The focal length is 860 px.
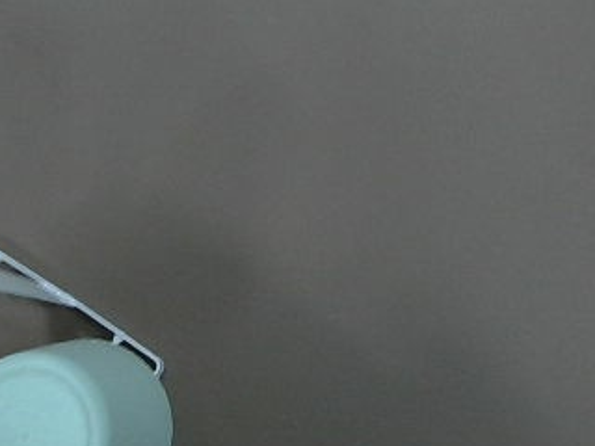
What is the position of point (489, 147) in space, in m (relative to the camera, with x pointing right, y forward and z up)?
(0.095, 0.430, 0.037)

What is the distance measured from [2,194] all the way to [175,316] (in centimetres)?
12.3

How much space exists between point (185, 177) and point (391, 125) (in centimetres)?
11.2

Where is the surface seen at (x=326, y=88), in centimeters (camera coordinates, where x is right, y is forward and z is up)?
(1.5, 45.1, 7.0)

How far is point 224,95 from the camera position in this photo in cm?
46.2

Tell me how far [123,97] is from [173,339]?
13.5cm

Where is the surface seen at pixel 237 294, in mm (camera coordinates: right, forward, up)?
(-31, 447, -37)

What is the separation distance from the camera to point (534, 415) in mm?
409

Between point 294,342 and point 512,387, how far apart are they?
108 millimetres

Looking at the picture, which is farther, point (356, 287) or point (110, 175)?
point (110, 175)

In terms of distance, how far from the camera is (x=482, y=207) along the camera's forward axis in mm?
427

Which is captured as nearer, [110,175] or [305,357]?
[305,357]

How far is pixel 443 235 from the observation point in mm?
430

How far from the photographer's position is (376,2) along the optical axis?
450 mm

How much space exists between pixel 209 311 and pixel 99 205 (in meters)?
0.085

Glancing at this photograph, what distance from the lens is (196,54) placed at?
467 mm

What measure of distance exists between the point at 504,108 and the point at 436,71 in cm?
3.9

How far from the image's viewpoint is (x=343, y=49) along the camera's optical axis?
452 millimetres

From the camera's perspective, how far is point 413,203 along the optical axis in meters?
0.434

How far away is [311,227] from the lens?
1.456 feet
